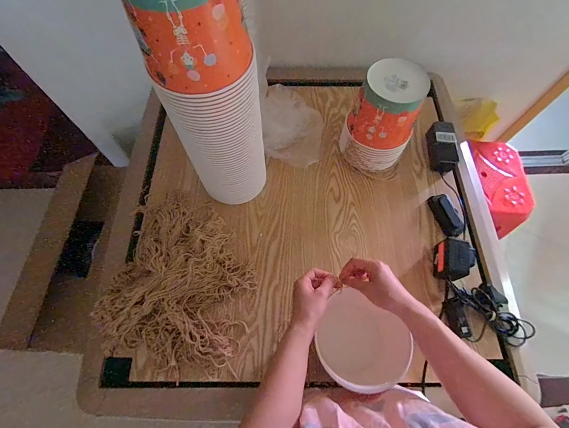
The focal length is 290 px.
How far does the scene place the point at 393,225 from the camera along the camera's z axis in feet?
2.292

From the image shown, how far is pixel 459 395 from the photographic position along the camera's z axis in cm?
39.1

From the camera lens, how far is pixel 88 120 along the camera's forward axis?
0.810m

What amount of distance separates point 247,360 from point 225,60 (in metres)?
0.539

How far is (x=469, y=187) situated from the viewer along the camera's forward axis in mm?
746

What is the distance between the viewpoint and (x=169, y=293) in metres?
0.569

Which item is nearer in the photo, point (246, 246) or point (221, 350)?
point (221, 350)

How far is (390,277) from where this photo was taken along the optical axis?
1.520ft

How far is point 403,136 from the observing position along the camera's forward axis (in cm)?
65.2

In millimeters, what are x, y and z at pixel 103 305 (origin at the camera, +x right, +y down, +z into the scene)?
(-366, 184, 577)

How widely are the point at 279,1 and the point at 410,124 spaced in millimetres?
922

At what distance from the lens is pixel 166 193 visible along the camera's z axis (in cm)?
72.1

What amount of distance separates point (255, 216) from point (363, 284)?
1.071 feet

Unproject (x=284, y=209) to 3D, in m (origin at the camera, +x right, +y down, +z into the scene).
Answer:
(0.001, -0.012, 0.714)

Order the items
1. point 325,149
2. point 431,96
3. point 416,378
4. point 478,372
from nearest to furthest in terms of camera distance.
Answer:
point 478,372 → point 416,378 → point 325,149 → point 431,96

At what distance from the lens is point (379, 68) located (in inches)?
23.67

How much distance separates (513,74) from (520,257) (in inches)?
42.03

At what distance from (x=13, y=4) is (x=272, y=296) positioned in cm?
85.1

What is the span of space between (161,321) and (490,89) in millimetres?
1694

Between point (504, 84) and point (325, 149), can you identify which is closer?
point (325, 149)

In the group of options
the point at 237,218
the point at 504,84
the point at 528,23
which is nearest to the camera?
the point at 237,218

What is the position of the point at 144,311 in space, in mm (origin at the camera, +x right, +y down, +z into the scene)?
(-279, 194, 570)

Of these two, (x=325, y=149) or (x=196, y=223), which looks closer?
(x=196, y=223)
